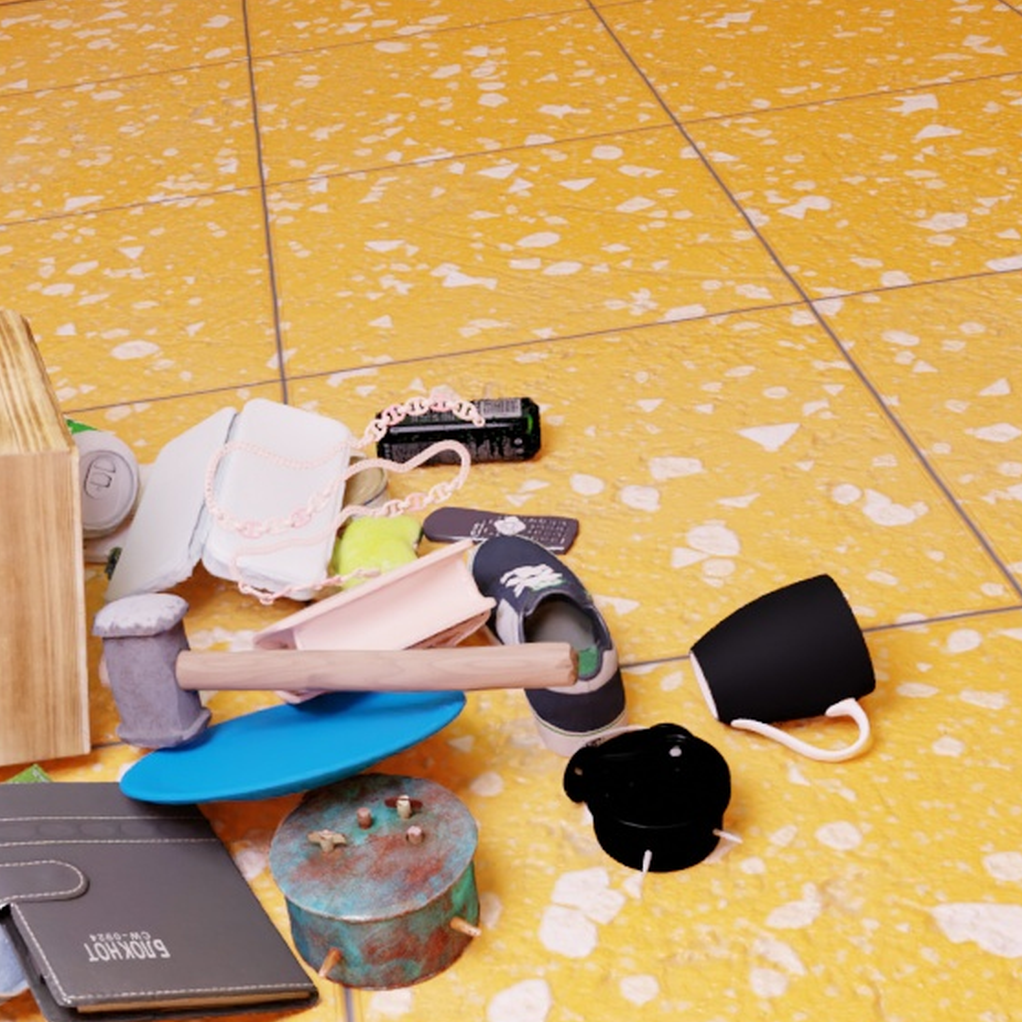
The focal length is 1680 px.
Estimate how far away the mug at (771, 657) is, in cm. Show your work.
Opposite edges: (768, 592), (836, 763)
True size ≈ 11.8 cm
Size in pixels = √((836 - 768)² + (763 - 592)²) = 184 px
Depth = focal length · true size / size in pixels = 1680 · 11.8 / 184 = 107.7 cm
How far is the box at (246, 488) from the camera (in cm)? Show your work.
Opposite edges: (107, 598), (350, 432)
True size ≈ 22.6 cm
Size in pixels = √((350 - 107)² + (598 - 432)²) = 294 px
Depth = focal length · true size / size in pixels = 1680 · 22.6 / 294 = 129.1 cm
